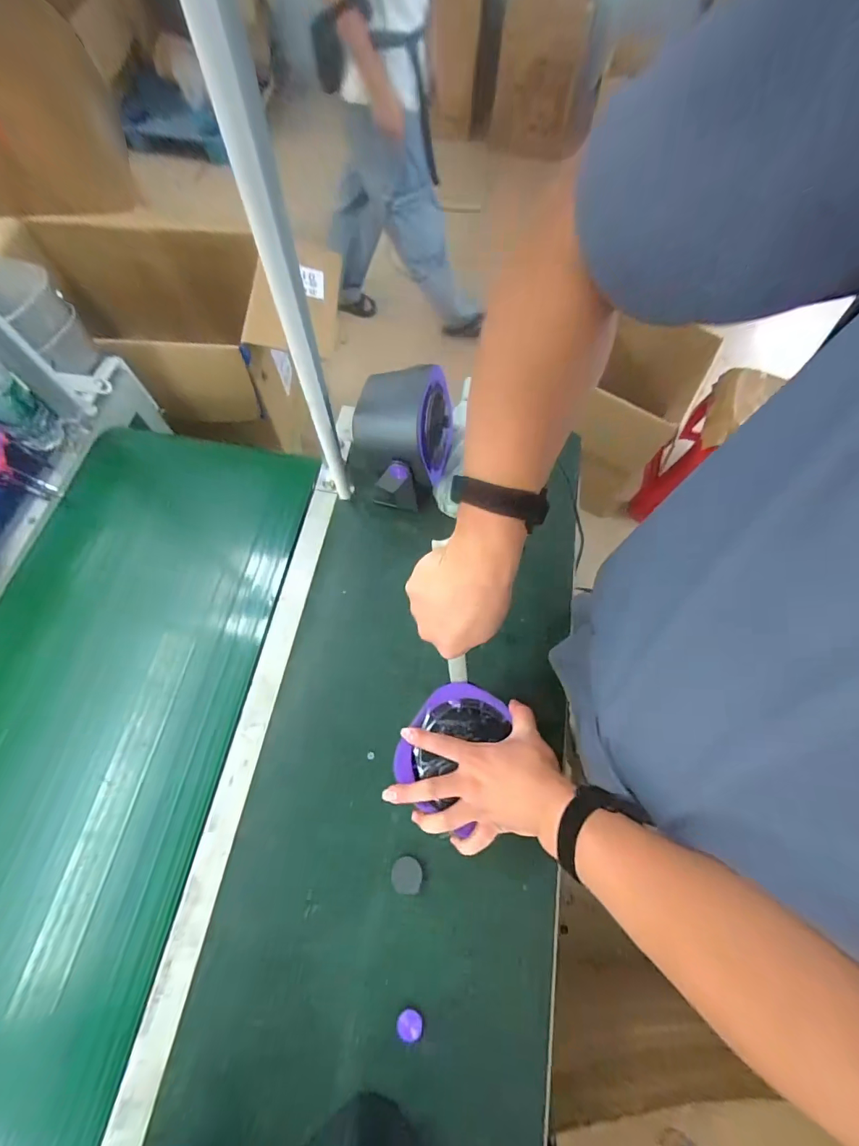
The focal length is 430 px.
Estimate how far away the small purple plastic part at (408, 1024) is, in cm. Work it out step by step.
Edges: (409, 1007), (409, 1045)
True size ~ 4.2 cm
Size in pixels = 1045 - 1007 = 38 px
Distance from the camera = focal length * true size / size in pixels = 430 * 4.2 / 38 = 47.5 cm
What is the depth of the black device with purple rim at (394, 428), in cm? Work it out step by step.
Edges: (406, 368), (406, 510)
True size ~ 21.5 cm
Size in pixels = 510 - 368 = 142 px
Distance from the camera = focal length * true size / size in pixels = 430 * 21.5 / 142 = 65.1 cm
